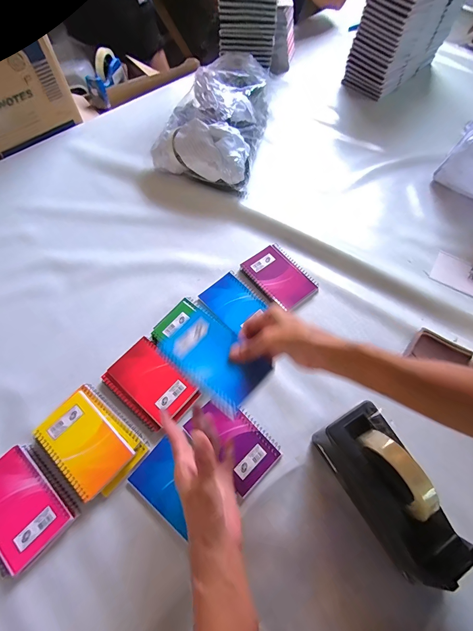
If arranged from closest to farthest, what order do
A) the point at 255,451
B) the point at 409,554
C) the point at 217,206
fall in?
the point at 409,554, the point at 255,451, the point at 217,206

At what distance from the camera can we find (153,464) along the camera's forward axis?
45.4 cm

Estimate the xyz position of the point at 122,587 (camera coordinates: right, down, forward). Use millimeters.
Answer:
(-144, 343, 393)

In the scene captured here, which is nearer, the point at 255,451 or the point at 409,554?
the point at 409,554

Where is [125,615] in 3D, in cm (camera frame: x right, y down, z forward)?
(-13.5, 36.4, 37.8)

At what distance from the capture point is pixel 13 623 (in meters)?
0.375

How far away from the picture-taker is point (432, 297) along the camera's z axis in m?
0.595

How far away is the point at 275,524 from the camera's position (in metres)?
0.427

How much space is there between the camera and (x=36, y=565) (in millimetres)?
399

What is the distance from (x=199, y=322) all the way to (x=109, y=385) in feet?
0.664

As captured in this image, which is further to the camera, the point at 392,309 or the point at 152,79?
the point at 152,79

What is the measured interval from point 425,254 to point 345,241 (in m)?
0.161

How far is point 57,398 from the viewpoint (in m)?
0.497

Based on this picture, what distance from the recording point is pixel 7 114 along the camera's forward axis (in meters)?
0.703

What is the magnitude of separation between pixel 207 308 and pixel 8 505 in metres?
0.393

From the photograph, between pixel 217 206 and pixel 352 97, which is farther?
pixel 352 97

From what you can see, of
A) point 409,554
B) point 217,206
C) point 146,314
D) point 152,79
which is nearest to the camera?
point 409,554

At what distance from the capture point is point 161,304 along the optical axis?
0.581 meters

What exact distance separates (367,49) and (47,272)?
99.3 centimetres

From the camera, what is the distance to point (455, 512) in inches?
17.36

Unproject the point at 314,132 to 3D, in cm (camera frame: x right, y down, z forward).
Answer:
(21.3, -50.2, 85.7)

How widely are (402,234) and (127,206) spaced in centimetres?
59.6

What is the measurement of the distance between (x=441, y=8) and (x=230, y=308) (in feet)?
3.249
